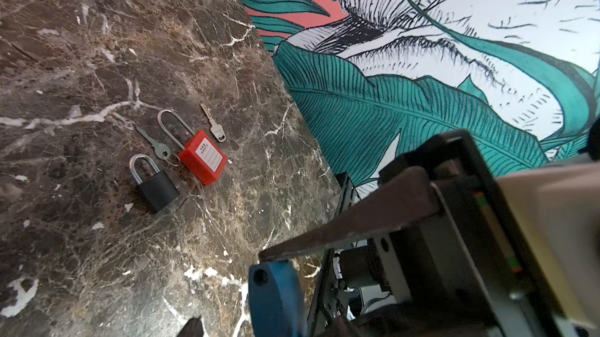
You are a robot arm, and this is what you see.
Of the two sideways gaps around the red padlock near (202,157), is the gap to the left border the larger one? -> No
Which vertical edge of the picture, right or left, is nearest to the key near (162,150)? -> Left
Would lifting the dark padlock near (157,190) straight up in the picture leave it on the left side of the image? -> Yes
Suppose a robot must pull the dark padlock near (157,190), not push it, so it ends up further off-centre in the image. Which side of the dark padlock near (157,190) should the gripper hold, right or left? -> Left
